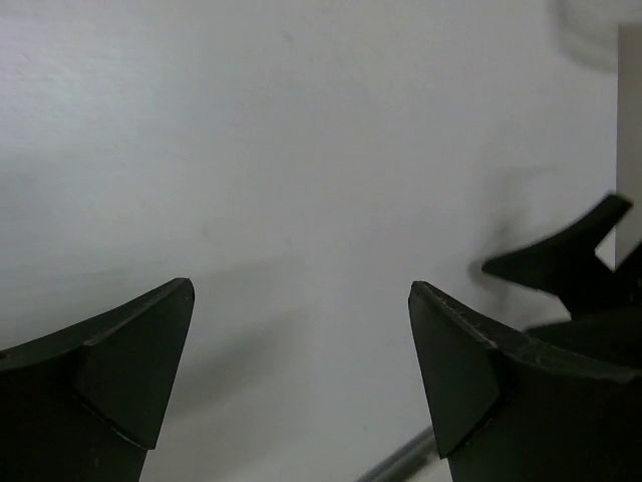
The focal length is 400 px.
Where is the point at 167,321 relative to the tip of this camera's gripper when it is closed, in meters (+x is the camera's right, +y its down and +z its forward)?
(-0.041, 0.008, -0.024)

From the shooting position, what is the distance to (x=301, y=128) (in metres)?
0.232

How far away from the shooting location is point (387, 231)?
0.284 m

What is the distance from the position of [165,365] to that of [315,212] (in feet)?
0.464

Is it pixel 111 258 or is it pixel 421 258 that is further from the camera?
pixel 421 258

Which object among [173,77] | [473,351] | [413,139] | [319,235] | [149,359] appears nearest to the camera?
[473,351]

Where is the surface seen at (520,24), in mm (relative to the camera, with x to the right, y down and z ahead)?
(200, -213, 377)

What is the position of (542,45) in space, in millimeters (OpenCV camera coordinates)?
(239, -208, 407)

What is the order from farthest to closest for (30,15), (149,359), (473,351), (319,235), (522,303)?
(522,303) → (319,235) → (30,15) → (149,359) → (473,351)

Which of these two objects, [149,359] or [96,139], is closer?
[149,359]

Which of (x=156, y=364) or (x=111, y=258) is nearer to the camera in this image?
(x=156, y=364)

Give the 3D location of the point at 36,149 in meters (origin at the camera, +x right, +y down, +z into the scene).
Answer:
(-0.111, -0.038, 0.156)

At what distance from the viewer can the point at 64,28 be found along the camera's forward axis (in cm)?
15.9

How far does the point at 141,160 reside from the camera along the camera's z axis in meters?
0.180

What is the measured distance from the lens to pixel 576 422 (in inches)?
2.17

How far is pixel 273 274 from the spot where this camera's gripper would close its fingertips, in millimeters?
81

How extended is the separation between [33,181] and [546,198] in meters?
0.471

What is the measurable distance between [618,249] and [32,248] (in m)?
0.755

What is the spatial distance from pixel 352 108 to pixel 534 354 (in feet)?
0.691

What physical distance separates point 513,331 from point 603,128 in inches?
23.23

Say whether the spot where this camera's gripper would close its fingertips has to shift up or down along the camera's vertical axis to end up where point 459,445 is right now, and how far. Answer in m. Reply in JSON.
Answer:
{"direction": "down", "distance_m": 0.034}

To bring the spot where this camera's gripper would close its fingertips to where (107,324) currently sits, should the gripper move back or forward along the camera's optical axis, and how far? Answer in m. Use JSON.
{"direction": "back", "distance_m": 0.052}

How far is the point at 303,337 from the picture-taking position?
0.806 feet

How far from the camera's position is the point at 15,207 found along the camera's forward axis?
0.153m

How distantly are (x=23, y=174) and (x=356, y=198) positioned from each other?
0.592 feet

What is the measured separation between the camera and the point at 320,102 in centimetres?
24.0

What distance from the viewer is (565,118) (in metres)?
0.454
